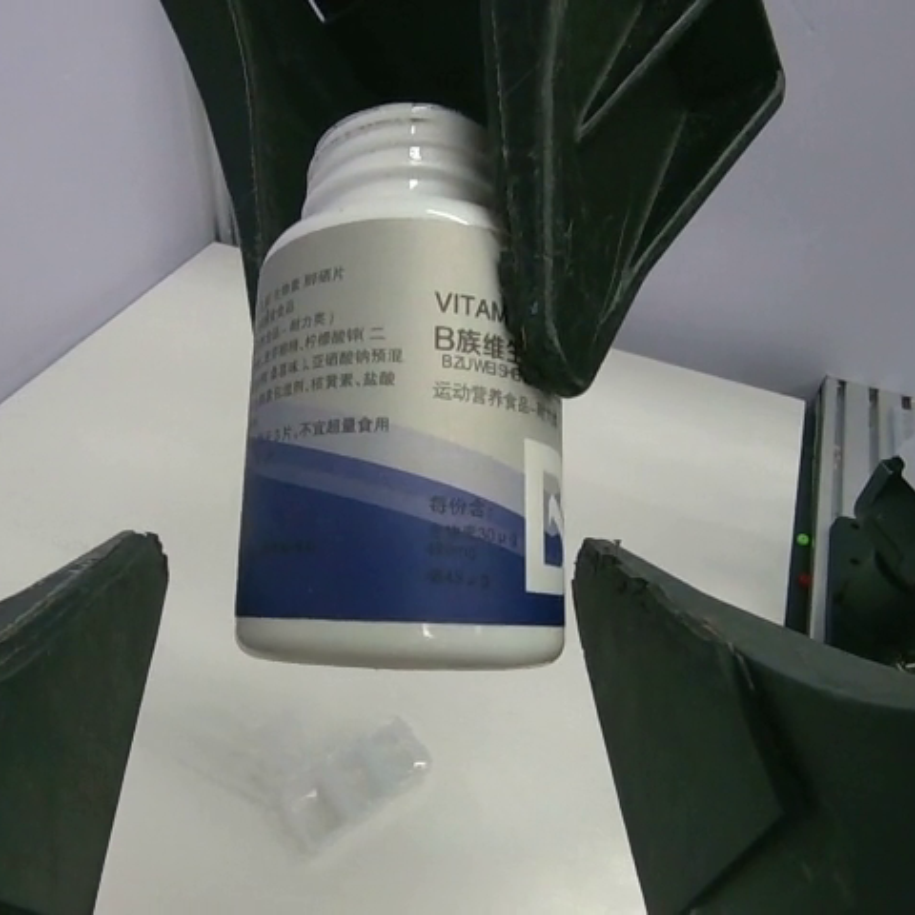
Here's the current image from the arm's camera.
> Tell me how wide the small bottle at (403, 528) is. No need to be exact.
around 4 cm
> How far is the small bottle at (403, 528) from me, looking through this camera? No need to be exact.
around 10 cm
